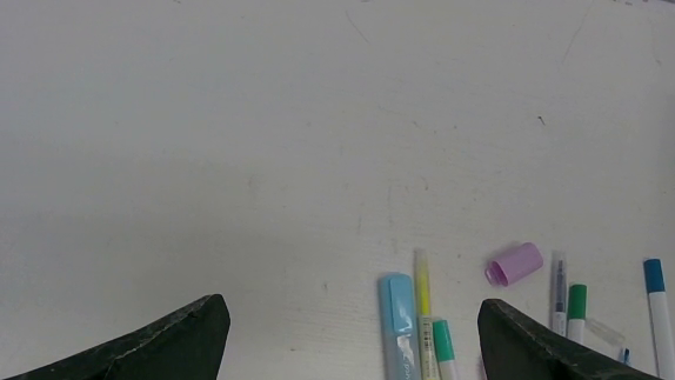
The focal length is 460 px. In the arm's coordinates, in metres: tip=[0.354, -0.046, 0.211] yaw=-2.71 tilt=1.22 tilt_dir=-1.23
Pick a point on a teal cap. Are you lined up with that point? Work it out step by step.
Teal cap: at (579, 292)
Spot straight below the gripper: (296, 364)
Offset right in the image ≈ 0.230 m
Offset up in the image ≈ 0.064 m
Image right, in the arm's axes = (cos(yaw), sin(yaw)) = (cos(-2.71), sin(-2.71)) = (-0.908, -0.418)
Image up, in the arm's axes = (-sin(yaw), cos(yaw)) = (0.418, -0.908)
Move = offset right × image right + offset up × image up = 0.230 × (-0.908, -0.418) + 0.064 × (0.418, -0.908) = (-0.182, -0.154) m
New position = tip + move = (0.354, -0.046) + (-0.182, -0.154) = (0.172, -0.200) m
Distance to move = √((-0.182)² + (-0.154)²) = 0.238 m
Lined up (within 0.02 m)? 0.238 ≥ 0.02, so no
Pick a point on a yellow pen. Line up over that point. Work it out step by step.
Yellow pen: at (429, 370)
Spot straight below the gripper: (296, 364)
Offset right in the image ≈ 0.096 m
Offset up in the image ≈ -0.001 m
Image right, in the arm's axes = (cos(yaw), sin(yaw)) = (cos(-2.71), sin(-2.71)) = (-0.908, -0.418)
Image up, in the arm's axes = (-sin(yaw), cos(yaw)) = (0.418, -0.908)
Move = offset right × image right + offset up × image up = 0.096 × (-0.908, -0.418) + (-0.001) × (0.418, -0.908) = (-0.088, -0.039) m
New position = tip + move = (0.354, -0.046) + (-0.088, -0.039) = (0.266, -0.085) m
Distance to move = √((-0.088)² + (-0.039)²) = 0.096 m
Already lined up (within 0.02 m)? 0.096 ≥ 0.02, so no
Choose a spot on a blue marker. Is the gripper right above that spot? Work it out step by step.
Blue marker: at (395, 286)
Spot straight below the gripper: (296, 364)
Offset right in the image ≈ 0.068 m
Offset up in the image ≈ 0.058 m
Image right, in the arm's axes = (cos(yaw), sin(yaw)) = (cos(-2.71), sin(-2.71)) = (-0.908, -0.418)
Image up, in the arm's axes = (-sin(yaw), cos(yaw)) = (0.418, -0.908)
Move = offset right × image right + offset up × image up = 0.068 × (-0.908, -0.418) + 0.058 × (0.418, -0.908) = (-0.038, -0.081) m
New position = tip + move = (0.354, -0.046) + (-0.038, -0.081) = (0.316, -0.127) m
Distance to move = √((-0.038)² + (-0.081)²) = 0.089 m
Lined up (within 0.02 m)? 0.089 ≥ 0.02, so no
